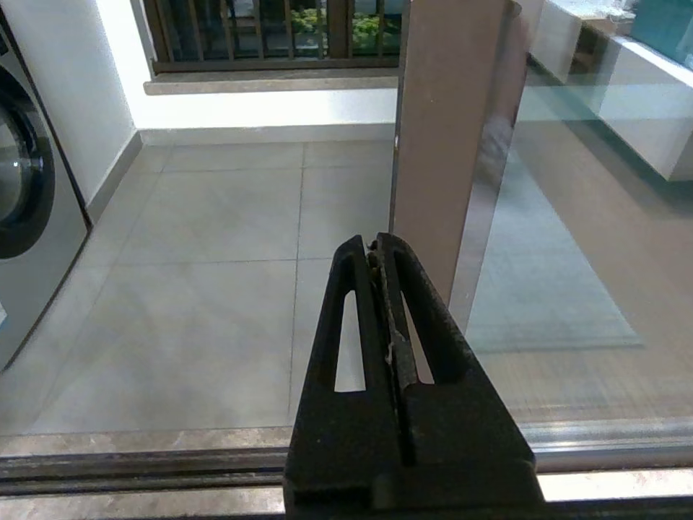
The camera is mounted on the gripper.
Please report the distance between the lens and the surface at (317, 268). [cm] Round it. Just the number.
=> 148
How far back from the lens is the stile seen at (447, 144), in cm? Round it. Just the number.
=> 50
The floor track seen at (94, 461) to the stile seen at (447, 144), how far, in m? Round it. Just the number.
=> 1.02
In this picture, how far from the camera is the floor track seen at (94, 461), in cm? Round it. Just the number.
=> 102
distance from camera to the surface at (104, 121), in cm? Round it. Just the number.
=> 178
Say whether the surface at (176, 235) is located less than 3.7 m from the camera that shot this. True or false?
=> true
